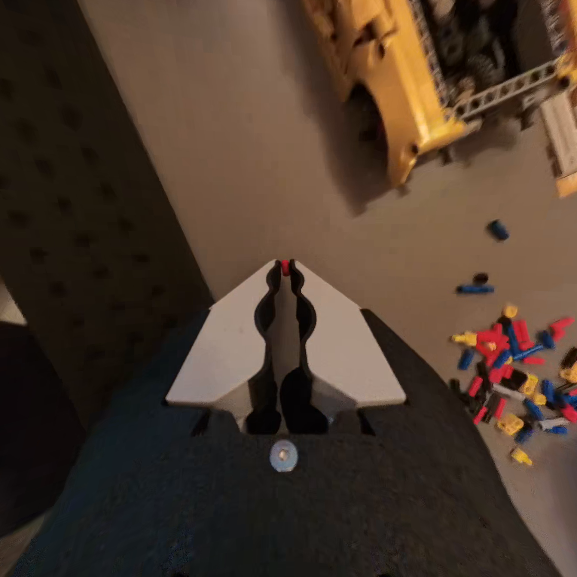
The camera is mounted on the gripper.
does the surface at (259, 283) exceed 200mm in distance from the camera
No

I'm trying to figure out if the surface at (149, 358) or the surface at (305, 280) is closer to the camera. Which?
That would be the surface at (305, 280).

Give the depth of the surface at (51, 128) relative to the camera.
The surface at (51, 128) sits about 132mm away.

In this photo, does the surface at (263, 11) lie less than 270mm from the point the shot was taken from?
Yes

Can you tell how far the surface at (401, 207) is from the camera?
Estimated at 169mm.

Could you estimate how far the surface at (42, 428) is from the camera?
The camera is 154mm from the surface at (42, 428).

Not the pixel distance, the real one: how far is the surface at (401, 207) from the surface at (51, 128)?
About 214mm, straight-line.

